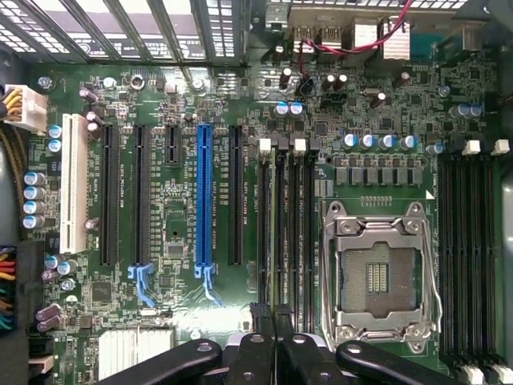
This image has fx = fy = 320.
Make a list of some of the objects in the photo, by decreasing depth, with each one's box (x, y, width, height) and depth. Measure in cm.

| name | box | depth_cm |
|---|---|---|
| cylindrical capacitor | [399, 136, 16, 15] | 20.8 |
| cylindrical capacitor | [359, 134, 15, 16] | 20.7 |
| cylindrical capacitor | [378, 135, 16, 16] | 20.7 |
| cylindrical capacitor | [392, 71, 19, 17] | 20.5 |
| cylindrical capacitor | [274, 102, 15, 15] | 20.5 |
| black PCIe slot | [131, 125, 20, 140] | 20.4 |
| cylindrical capacitor | [370, 92, 16, 16] | 20.4 |
| black PCIe slot | [228, 126, 16, 139] | 20.3 |
| black PCIe slot | [99, 124, 20, 141] | 20.2 |
| cylindrical capacitor | [321, 75, 14, 16] | 20.2 |
| cylindrical capacitor | [279, 67, 13, 23] | 20.1 |
| cylindrical capacitor | [57, 259, 21, 17] | 19.8 |
| cylindrical capacitor | [79, 88, 19, 16] | 19.8 |
| cylindrical capacitor | [37, 315, 24, 17] | 19.7 |
| cylindrical capacitor | [35, 303, 27, 19] | 19.6 |
| cylindrical capacitor | [24, 172, 22, 14] | 19.6 |
| cylindrical capacitor | [23, 186, 23, 14] | 19.5 |
| cylindrical capacitor | [23, 201, 22, 14] | 19.5 |
| cylindrical capacitor | [22, 215, 23, 14] | 19.4 |
| white PCI slot | [59, 114, 28, 139] | 19.2 |

